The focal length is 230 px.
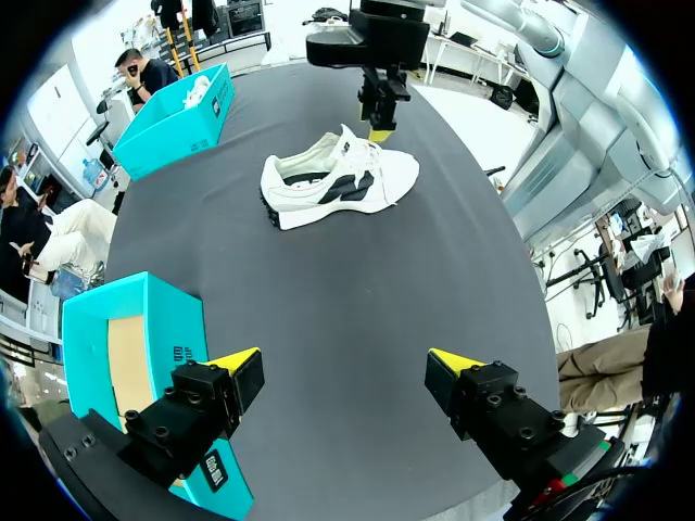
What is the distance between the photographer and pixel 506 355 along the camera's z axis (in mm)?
317

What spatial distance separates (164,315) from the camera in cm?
21.2

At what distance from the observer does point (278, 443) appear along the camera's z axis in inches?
9.99

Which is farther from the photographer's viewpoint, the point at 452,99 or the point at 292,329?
the point at 452,99

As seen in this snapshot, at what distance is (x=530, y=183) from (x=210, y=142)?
0.959 metres

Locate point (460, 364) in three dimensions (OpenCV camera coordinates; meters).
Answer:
(0.051, 0.043, 0.086)

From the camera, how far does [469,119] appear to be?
1.852 metres

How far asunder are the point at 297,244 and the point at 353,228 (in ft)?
0.324

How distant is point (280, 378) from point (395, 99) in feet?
1.218

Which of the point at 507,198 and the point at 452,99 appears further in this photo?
the point at 452,99

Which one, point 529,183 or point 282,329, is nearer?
point 282,329

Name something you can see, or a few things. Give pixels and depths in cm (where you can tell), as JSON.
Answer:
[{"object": "white shoe", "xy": [338, 185], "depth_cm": 33.2}, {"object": "shoebox", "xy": [121, 347]}]

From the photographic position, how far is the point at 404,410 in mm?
284

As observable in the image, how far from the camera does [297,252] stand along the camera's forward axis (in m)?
0.365

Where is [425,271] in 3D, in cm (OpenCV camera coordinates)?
(13.2, 1.0, 36.5)

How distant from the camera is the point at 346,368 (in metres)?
0.305

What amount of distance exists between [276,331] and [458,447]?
0.362 meters

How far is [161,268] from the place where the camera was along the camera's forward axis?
337mm
